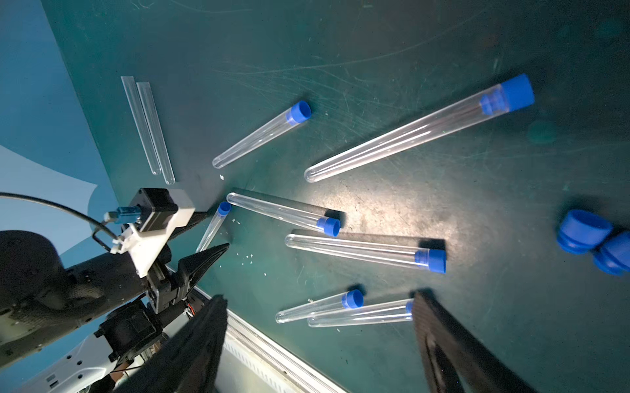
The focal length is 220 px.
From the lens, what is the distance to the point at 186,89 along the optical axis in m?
0.279

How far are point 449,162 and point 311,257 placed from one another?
0.552 feet

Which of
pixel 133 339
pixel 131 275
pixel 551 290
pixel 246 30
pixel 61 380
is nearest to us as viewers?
pixel 551 290

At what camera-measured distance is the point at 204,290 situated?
46.2cm

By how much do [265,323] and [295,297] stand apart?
11.1 centimetres

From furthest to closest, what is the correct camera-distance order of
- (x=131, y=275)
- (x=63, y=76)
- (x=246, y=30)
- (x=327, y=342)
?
1. (x=63, y=76)
2. (x=327, y=342)
3. (x=131, y=275)
4. (x=246, y=30)

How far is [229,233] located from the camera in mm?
335

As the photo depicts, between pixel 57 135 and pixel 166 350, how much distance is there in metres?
0.715

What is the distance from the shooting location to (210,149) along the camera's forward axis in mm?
292

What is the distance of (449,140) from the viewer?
0.479ft

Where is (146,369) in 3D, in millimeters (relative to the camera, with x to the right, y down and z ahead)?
(-49, 50, 64)

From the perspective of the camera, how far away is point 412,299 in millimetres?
198

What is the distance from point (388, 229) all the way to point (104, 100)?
0.566m

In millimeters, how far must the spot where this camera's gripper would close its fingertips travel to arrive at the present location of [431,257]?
108

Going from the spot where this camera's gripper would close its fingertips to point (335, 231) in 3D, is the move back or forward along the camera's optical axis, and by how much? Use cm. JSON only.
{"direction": "forward", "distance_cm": 11.7}

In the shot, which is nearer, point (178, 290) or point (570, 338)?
point (570, 338)

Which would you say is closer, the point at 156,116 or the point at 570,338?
the point at 570,338

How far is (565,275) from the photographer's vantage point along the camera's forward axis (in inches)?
5.33

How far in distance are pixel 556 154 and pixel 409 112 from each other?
8.1 centimetres

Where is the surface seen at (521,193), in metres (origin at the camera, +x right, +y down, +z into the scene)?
(0.126, 0.006, 0.135)

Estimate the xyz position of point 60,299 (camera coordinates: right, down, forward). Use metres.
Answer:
(-0.237, 0.101, 0.204)

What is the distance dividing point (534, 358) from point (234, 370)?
0.560 meters

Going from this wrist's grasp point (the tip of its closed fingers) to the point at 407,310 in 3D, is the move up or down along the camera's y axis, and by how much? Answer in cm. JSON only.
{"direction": "down", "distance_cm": 5.8}

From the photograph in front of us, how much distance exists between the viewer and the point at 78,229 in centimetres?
58.0

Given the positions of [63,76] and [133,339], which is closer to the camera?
[133,339]

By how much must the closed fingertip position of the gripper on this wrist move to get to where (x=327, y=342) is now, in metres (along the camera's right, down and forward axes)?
(0.010, 0.142, 0.192)

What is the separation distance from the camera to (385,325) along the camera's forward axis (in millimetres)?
225
